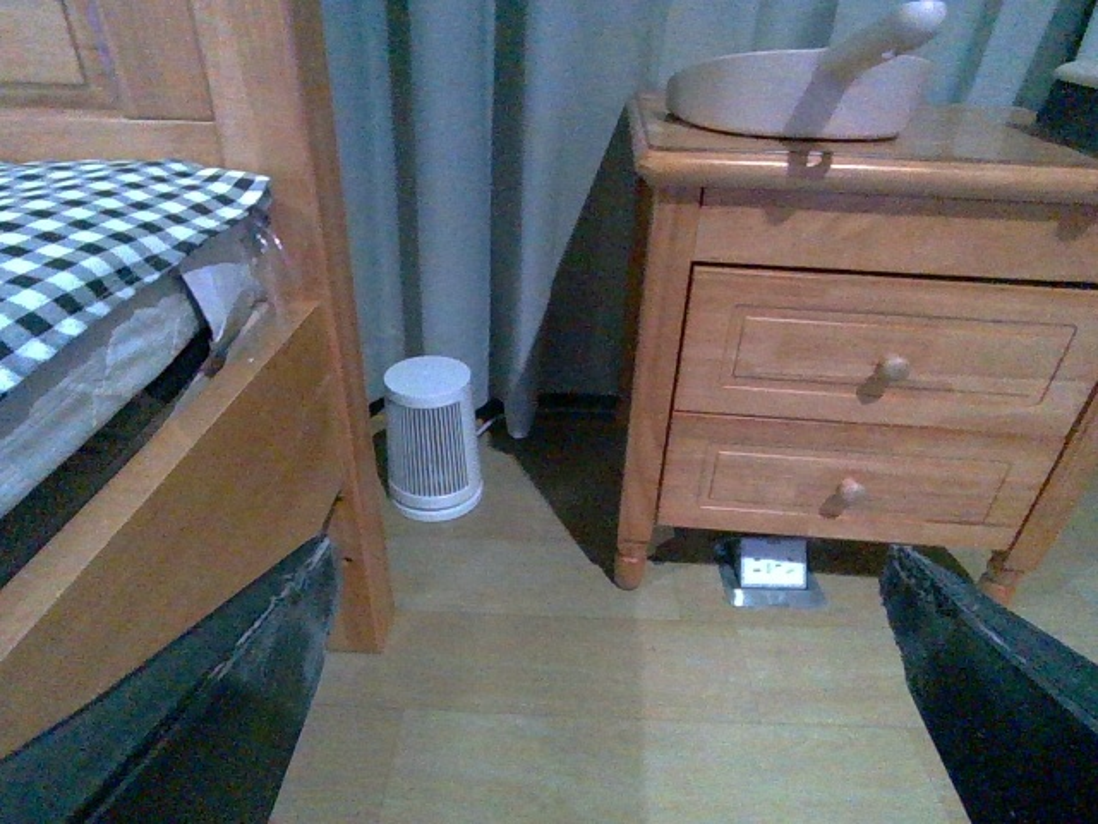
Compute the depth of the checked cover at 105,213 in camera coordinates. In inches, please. 14.4 in.
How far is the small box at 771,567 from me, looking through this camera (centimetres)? 83.8 cm.
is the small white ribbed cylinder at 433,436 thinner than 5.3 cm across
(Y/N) N.
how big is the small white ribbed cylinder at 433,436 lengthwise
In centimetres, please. 22.8 cm.
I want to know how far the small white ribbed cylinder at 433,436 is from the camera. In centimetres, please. 88.9 cm.
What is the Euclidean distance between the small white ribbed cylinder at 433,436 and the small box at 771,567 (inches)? 17.9 in.
